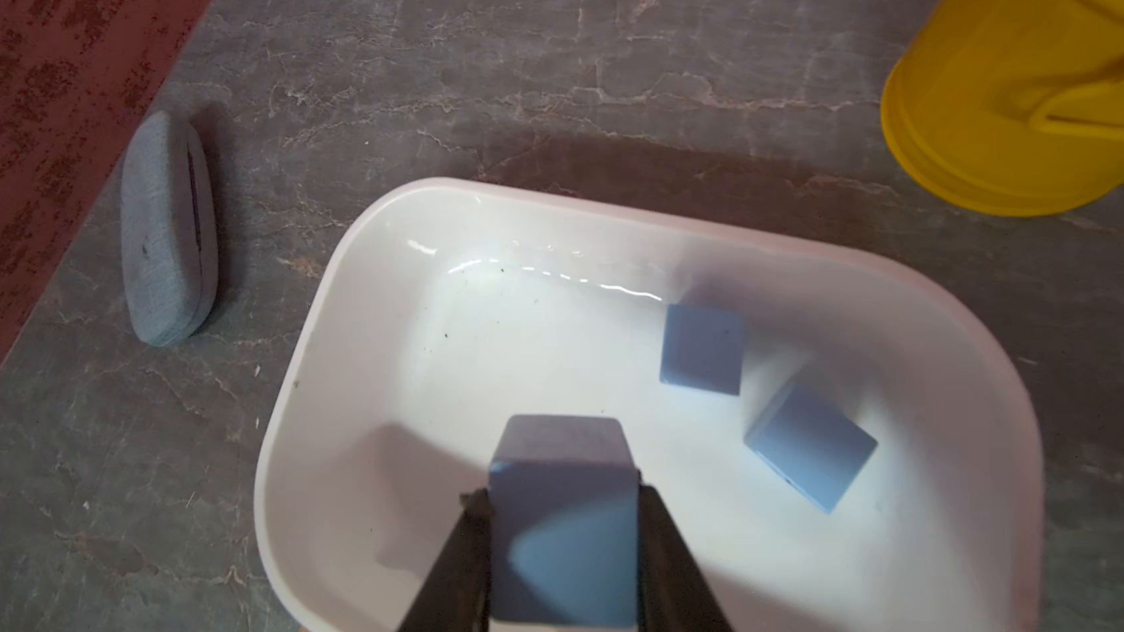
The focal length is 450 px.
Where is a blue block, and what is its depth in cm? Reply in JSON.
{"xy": [561, 470], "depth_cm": 8.6}
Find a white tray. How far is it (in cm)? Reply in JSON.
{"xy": [494, 296], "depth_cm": 23.8}
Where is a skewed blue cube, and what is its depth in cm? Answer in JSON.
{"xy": [703, 351], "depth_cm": 17.4}
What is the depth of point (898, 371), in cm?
17.0
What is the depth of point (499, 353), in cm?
22.9
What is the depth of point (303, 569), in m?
0.169
